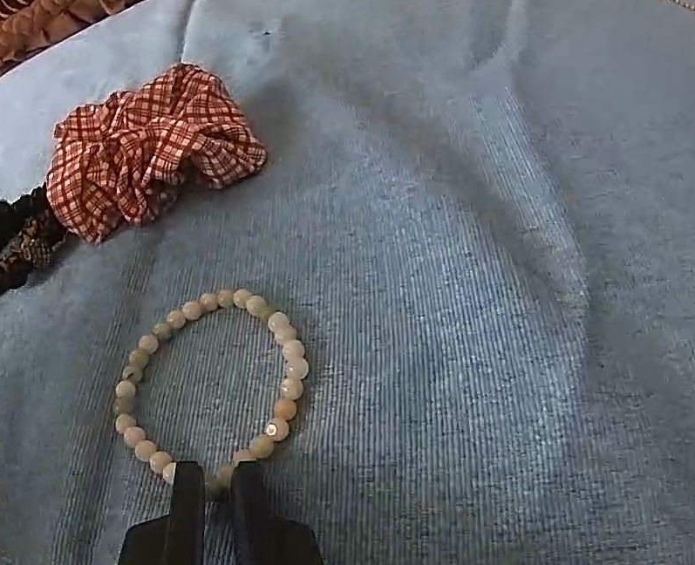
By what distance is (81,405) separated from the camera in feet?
0.476

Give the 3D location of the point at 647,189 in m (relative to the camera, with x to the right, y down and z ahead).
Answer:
(0.093, -0.029, 0.143)

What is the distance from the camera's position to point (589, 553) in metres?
0.090

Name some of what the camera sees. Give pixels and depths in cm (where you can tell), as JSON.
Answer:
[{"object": "towel", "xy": [568, 302], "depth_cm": 12.8}, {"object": "pale bead bracelet", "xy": [289, 355]}]

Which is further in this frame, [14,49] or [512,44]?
[14,49]

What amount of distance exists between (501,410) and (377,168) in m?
0.091

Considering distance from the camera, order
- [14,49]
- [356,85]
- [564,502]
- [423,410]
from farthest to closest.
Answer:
[14,49] → [356,85] → [423,410] → [564,502]

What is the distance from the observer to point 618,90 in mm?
173

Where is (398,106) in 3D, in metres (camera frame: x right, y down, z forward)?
(0.022, -0.065, 0.194)

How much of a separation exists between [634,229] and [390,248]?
7.2 cm

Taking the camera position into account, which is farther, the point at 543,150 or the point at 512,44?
the point at 512,44

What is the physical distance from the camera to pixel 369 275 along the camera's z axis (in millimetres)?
149

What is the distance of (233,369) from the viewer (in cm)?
14.1

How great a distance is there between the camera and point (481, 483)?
0.106 meters

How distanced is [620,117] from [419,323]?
0.355 ft

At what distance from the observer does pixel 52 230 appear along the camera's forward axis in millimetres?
198

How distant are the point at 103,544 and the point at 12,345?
0.315 ft

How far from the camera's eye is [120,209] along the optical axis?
0.187 meters
